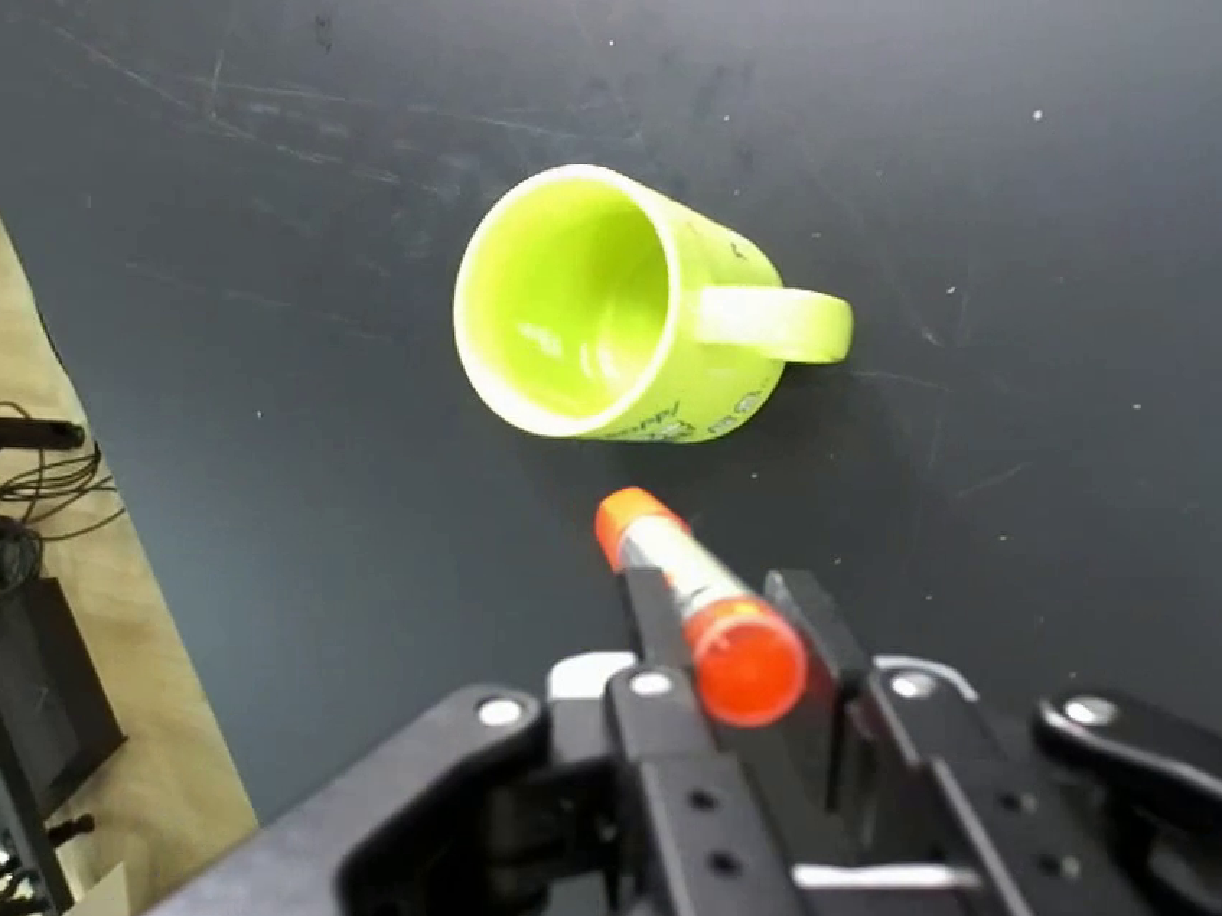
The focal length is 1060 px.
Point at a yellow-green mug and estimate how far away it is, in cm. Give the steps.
Position in the image: (724, 378)
Endpoints: (466, 249), (768, 400)
Apparent span = sqrt((768 - 466)**2 + (400 - 249)**2) = 338 px
Physical span ~ 12.4 cm
Depth = focal length * physical span / apparent span = 1060 * 12.4 / 338 = 38.9 cm
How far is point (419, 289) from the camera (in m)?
0.500
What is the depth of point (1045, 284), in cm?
34.8
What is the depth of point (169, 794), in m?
1.838
